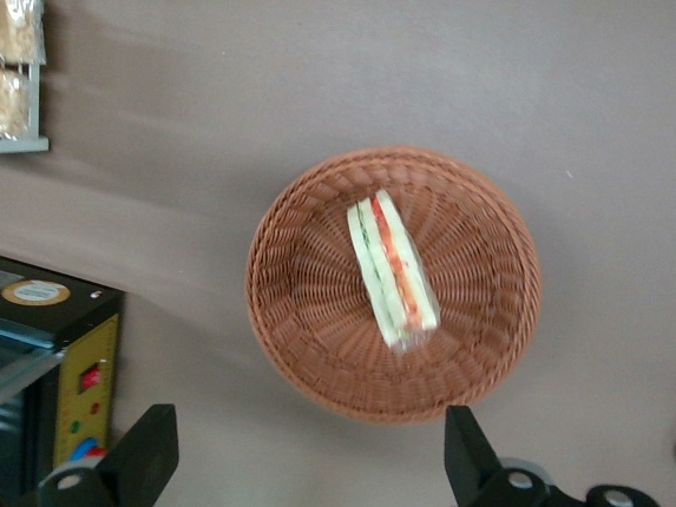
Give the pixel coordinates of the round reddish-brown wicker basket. x=304, y=329
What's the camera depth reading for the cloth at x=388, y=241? Can't see any cloth
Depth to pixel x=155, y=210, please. 52.1 centimetres
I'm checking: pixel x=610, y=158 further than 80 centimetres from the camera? No
